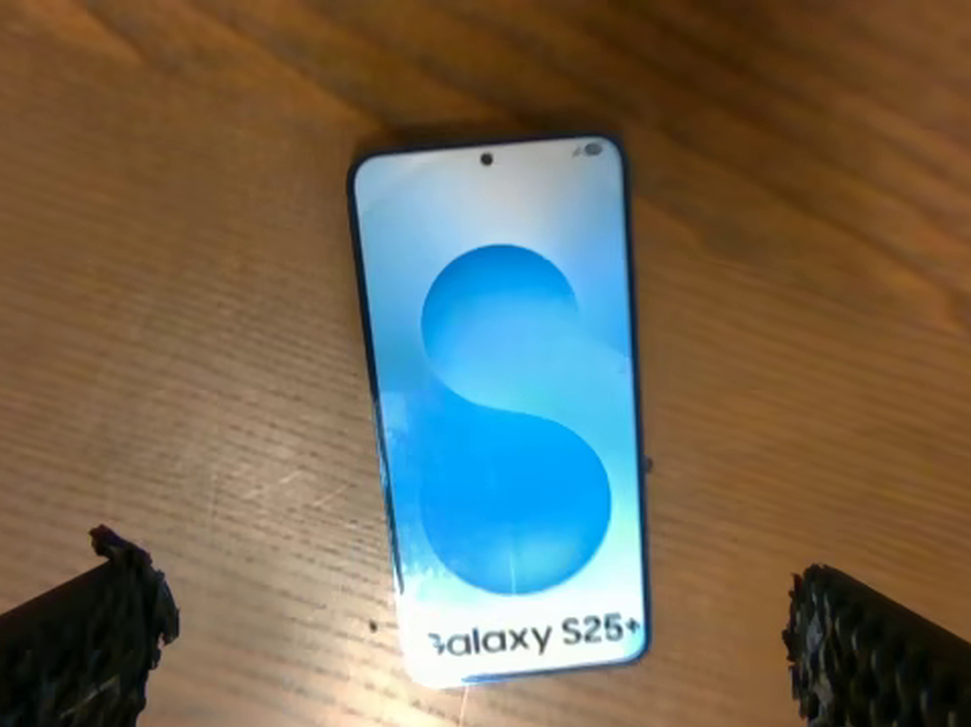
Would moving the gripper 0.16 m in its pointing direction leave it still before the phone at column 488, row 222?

No

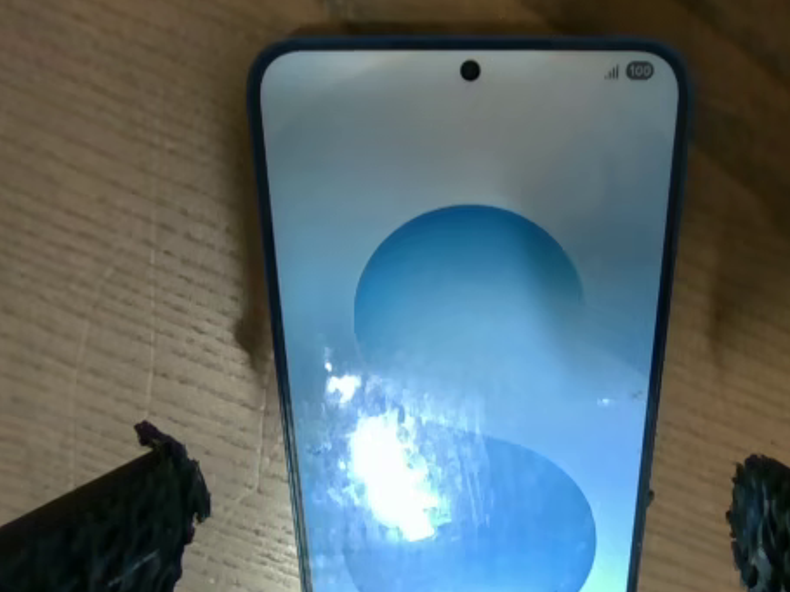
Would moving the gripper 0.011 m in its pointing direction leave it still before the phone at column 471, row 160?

Yes

